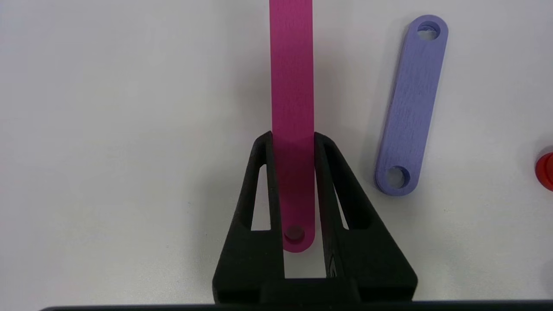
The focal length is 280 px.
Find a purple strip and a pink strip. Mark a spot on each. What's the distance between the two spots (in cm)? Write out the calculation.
Purple strip: at (410, 108), depth ≈ 12.9 cm
Pink strip: at (291, 78), depth ≈ 11.1 cm
Difference in the image plane ≈ 5.7 cm
Depth difference = 12.9 - 11.1 = 1.8 cm
Straight-line distance = √(difference in the image plane² + depth difference²) = √(5.7² + 1.8²) = 6.0 cm
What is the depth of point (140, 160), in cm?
15.0
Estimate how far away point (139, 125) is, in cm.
15.4
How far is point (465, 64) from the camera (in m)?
0.136
